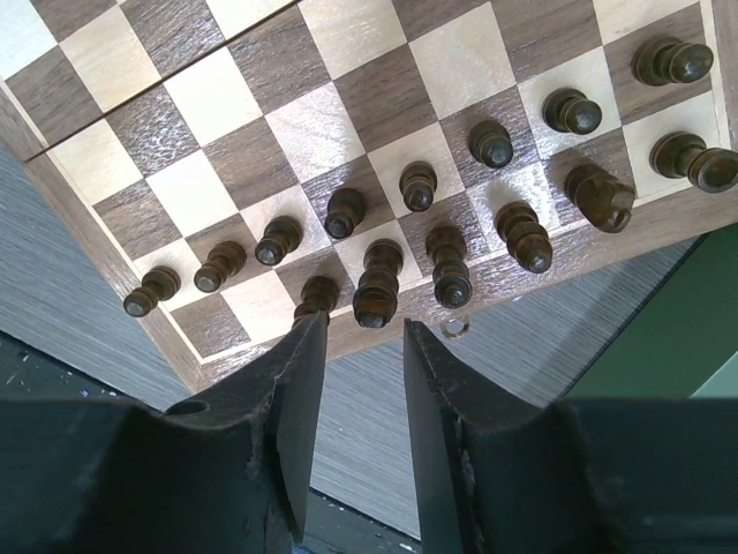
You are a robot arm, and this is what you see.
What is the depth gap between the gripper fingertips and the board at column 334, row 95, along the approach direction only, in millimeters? 79 millimeters.
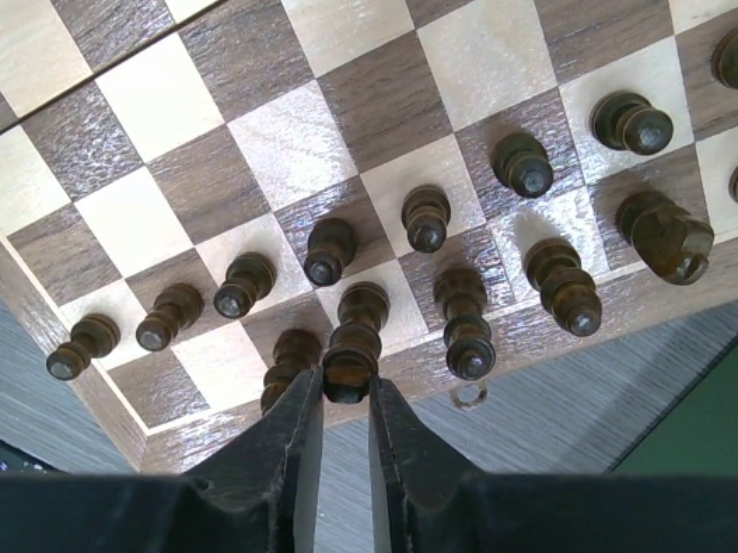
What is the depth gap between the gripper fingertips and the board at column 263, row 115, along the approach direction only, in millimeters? 69 millimeters.
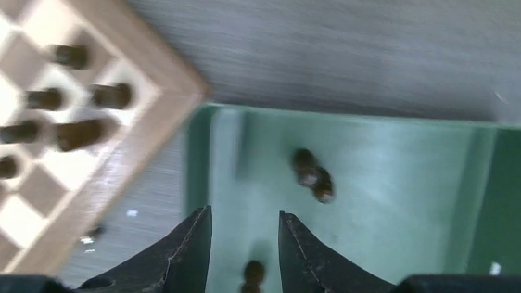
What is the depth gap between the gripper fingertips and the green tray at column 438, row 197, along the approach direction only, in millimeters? 68 millimeters.
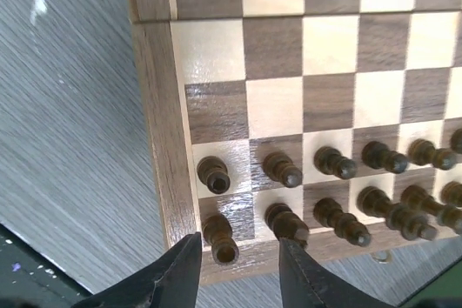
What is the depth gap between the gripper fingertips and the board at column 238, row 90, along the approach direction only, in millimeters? 71 millimeters.
